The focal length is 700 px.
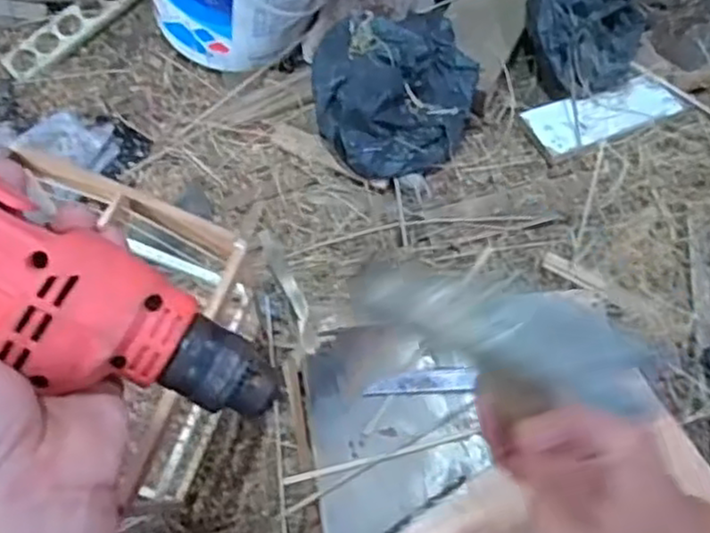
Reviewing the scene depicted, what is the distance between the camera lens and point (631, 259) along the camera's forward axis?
925 millimetres

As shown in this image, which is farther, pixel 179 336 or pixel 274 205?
pixel 274 205

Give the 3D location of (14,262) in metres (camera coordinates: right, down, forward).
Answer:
(-0.125, -0.002, 0.259)

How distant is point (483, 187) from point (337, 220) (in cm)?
21.1

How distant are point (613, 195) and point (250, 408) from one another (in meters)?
0.777

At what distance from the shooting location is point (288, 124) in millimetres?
1018

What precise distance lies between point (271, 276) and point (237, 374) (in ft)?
1.879

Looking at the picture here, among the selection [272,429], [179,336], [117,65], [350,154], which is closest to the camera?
[179,336]

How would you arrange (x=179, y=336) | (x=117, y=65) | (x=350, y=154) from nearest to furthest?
(x=179, y=336)
(x=350, y=154)
(x=117, y=65)

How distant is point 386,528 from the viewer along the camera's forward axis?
0.604m

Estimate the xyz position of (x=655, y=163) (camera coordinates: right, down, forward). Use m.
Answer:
(0.415, -0.146, 0.966)

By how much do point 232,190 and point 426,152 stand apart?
279 millimetres

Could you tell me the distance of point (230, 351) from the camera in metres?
0.296

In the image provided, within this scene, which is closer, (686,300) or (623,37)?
(686,300)

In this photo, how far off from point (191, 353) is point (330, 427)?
356 mm

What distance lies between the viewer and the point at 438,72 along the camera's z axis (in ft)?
3.176

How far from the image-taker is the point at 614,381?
0.202 m

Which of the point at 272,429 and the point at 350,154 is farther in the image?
the point at 350,154

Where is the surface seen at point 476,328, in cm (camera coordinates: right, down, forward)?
(3.3, 1.6, 19.5)

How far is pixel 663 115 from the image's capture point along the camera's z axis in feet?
3.268

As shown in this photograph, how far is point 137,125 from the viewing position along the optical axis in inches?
39.76

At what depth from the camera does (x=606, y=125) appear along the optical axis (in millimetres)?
990

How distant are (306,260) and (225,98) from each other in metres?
0.297
